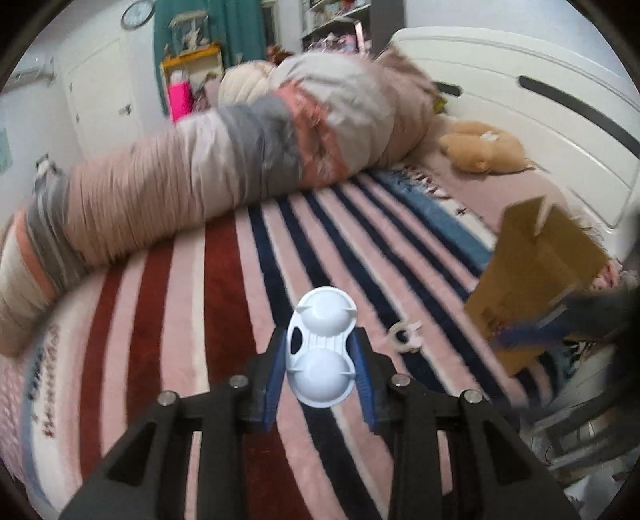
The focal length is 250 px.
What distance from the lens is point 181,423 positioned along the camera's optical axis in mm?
61

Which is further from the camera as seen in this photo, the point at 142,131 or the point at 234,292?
the point at 142,131

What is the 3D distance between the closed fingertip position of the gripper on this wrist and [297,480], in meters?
0.196

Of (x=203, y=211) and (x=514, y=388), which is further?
(x=203, y=211)

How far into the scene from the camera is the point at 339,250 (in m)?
0.443

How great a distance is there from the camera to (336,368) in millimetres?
102

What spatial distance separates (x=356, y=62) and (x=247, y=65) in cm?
166.5

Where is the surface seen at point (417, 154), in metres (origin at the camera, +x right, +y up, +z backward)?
(0.313, 0.372, -0.670)

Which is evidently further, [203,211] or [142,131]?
[142,131]

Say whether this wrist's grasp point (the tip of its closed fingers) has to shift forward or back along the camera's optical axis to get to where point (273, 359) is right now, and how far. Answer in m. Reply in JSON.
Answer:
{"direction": "back", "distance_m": 0.035}

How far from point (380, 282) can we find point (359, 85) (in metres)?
0.444

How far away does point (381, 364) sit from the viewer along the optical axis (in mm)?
94

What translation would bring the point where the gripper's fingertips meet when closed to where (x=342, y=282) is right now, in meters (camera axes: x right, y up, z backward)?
(0.037, 0.018, -0.256)

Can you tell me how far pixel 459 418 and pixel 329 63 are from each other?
678 mm

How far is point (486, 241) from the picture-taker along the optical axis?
0.431 metres

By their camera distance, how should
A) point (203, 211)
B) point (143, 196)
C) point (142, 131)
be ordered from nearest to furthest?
point (143, 196) < point (203, 211) < point (142, 131)

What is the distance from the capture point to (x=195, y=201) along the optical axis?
45.6 centimetres

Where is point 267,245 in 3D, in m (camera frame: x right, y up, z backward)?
(-0.100, 0.049, -0.465)

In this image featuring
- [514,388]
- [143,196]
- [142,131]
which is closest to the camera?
[514,388]

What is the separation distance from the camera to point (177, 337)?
0.319m

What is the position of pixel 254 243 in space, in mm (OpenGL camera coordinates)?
(-129, 55, -473)

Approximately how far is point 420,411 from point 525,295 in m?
0.242

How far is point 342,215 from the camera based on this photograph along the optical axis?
0.524 m

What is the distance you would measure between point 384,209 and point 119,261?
2.139 ft

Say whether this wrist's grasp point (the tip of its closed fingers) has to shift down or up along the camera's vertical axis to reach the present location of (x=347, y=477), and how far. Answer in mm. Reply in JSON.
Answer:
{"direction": "down", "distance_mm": 183}

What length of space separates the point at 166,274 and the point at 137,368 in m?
0.202

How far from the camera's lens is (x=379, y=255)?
42.5cm
